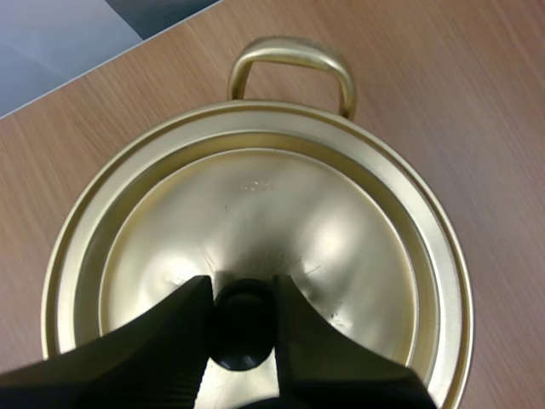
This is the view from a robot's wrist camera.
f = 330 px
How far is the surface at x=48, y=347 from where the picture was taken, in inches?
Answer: Around 5.2 inches
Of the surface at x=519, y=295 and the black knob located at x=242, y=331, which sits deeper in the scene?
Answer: The surface at x=519, y=295
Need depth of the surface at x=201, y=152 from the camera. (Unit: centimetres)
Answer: Around 14.4 centimetres
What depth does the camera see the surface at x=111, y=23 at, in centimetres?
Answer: Around 21.2 centimetres
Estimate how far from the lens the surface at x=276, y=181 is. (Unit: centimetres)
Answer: Around 14.2 centimetres
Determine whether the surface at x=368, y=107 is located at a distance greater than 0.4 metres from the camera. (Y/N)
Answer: N
